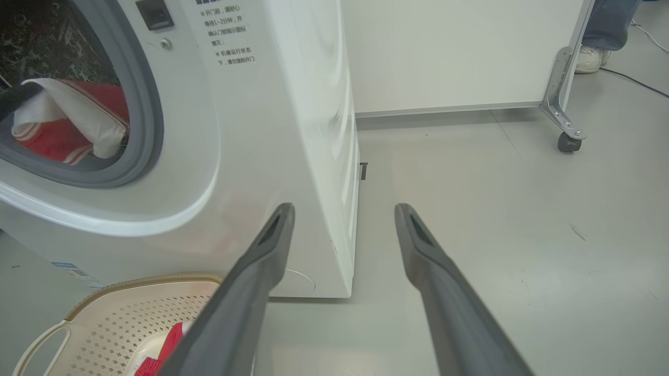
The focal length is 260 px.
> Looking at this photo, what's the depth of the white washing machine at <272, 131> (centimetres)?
Depth: 23.3 cm.
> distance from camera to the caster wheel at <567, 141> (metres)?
0.663 m.
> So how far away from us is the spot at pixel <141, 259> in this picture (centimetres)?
The spot at pixel <141, 259> sits about 41.7 cm away.
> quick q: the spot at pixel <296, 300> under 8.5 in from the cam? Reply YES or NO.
NO
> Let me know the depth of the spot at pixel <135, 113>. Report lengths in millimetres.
Close to 247 mm.
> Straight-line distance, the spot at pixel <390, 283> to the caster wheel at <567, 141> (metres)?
Close to 0.627 m.
